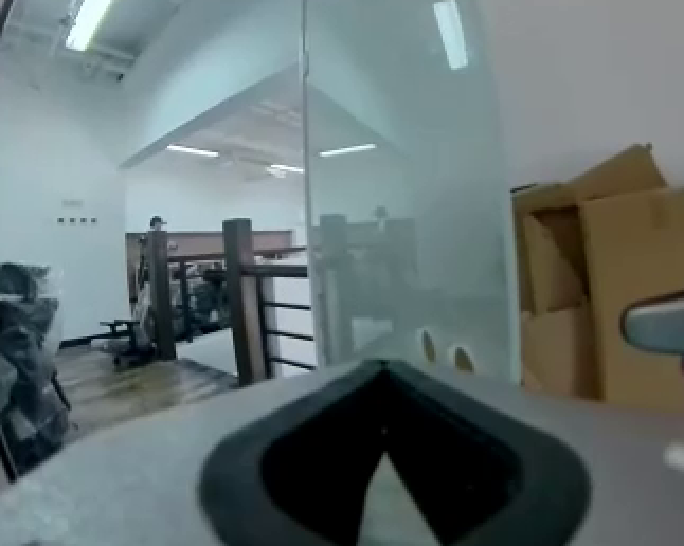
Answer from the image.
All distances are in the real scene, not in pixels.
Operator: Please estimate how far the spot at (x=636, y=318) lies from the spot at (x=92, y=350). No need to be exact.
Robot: 12 ft
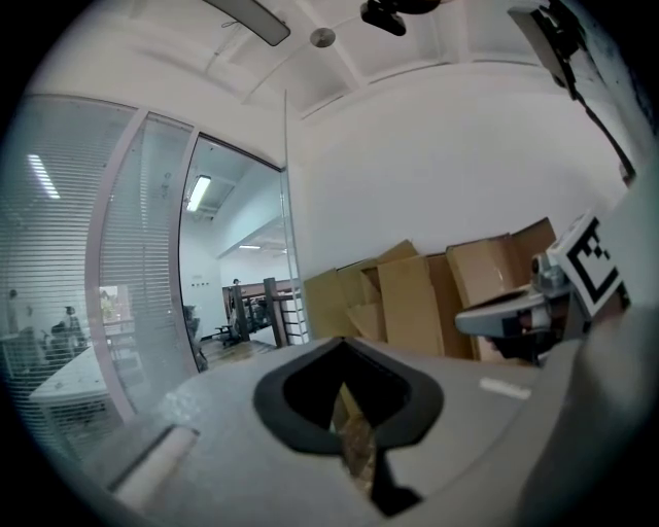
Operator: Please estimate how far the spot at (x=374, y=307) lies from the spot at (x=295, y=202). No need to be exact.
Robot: 4 ft
